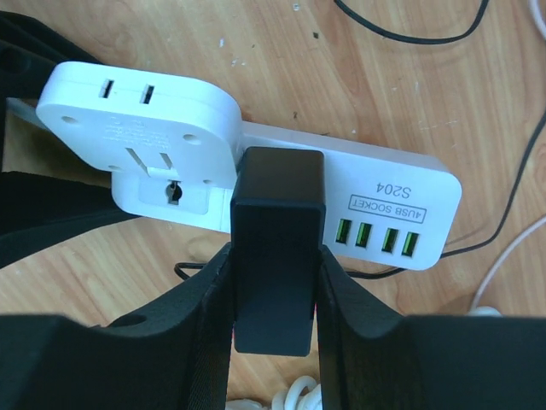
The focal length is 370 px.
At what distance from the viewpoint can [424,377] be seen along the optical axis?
3.6cm

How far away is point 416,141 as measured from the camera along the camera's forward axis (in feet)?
0.664

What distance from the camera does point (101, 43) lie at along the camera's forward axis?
0.182m

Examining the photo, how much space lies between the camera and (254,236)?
0.119 meters

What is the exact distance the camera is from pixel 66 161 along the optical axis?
20.4 centimetres

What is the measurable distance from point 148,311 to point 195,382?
0.062 feet

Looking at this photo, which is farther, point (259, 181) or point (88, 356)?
point (259, 181)

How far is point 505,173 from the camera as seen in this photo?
210 mm

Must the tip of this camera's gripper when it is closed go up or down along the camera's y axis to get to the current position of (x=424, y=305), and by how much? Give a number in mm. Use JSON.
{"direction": "down", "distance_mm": 50}

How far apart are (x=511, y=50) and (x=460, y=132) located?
0.157 ft

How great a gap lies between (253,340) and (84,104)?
0.335 ft

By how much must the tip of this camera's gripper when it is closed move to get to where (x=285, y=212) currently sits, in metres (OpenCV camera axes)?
(0.002, -0.016, -0.035)

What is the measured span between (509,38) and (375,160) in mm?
110

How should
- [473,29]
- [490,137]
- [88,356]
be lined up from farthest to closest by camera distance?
1. [490,137]
2. [473,29]
3. [88,356]

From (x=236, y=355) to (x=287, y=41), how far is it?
20.5 centimetres

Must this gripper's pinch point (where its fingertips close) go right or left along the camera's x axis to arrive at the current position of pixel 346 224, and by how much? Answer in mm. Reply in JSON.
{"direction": "right", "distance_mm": 31}

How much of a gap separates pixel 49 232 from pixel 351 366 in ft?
0.478

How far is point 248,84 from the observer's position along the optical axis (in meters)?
0.190

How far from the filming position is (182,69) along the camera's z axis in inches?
7.37

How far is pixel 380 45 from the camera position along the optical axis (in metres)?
0.183

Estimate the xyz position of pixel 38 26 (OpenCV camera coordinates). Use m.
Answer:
(-0.103, -0.079, 0.166)

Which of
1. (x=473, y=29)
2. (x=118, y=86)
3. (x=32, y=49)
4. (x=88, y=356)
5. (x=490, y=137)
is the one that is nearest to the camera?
(x=88, y=356)

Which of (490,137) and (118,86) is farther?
(490,137)

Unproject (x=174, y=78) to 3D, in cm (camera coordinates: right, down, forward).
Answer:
(-3.2, -4.1, 12.0)

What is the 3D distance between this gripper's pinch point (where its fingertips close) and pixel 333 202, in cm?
3.3

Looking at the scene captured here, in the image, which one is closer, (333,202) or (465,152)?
(333,202)

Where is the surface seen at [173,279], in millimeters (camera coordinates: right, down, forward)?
(-62, 47, 234)
